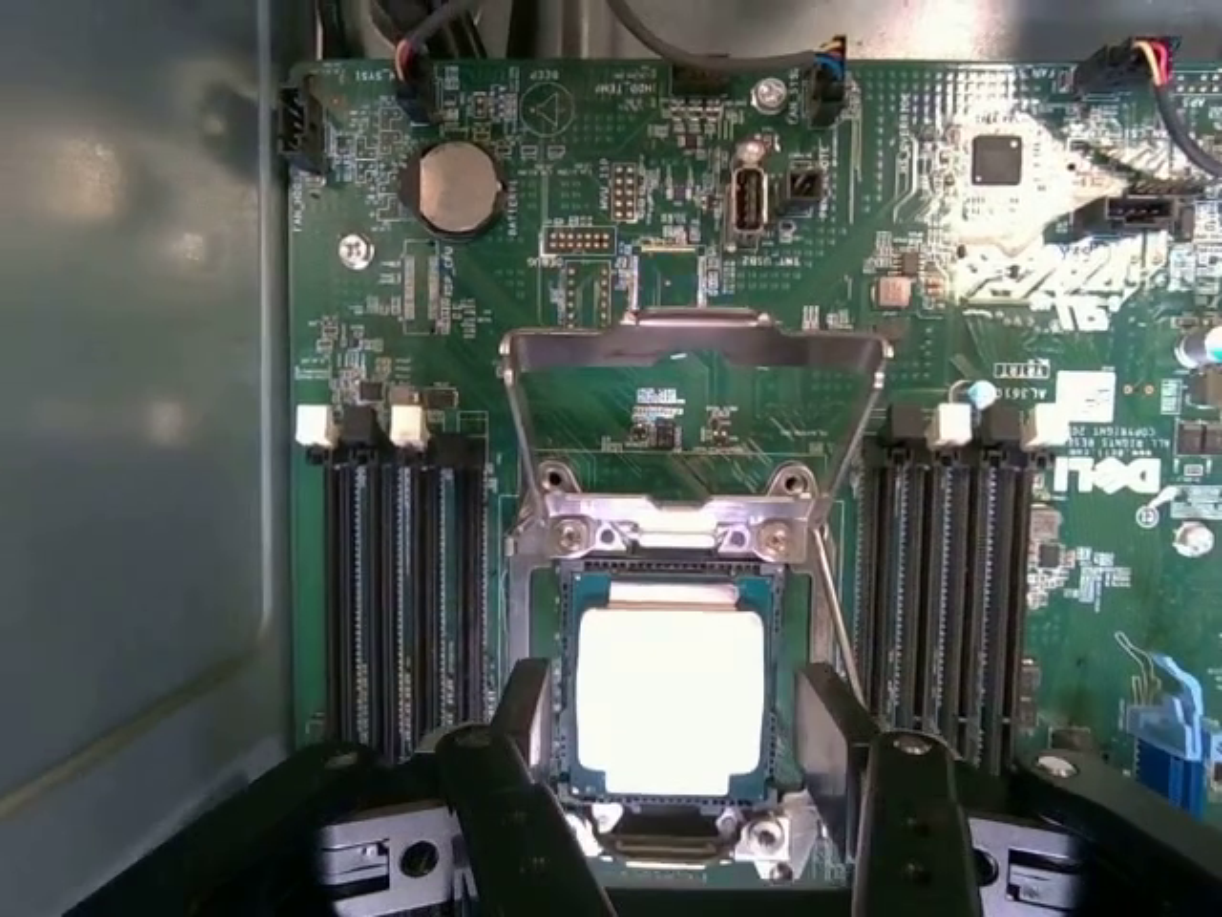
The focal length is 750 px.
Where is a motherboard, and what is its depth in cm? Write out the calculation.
Position in the image: (694, 371)
Edge pixels: (752, 75), (752, 866)
Apparent size = 866 - 75 = 791 px
Actual size ≈ 18.2 cm
Distance = focal length * actual size / apparent size = 750 * 18.2 / 791 = 17.3 cm
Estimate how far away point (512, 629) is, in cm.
17.6
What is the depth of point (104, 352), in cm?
11.8
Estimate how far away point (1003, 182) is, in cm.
16.7
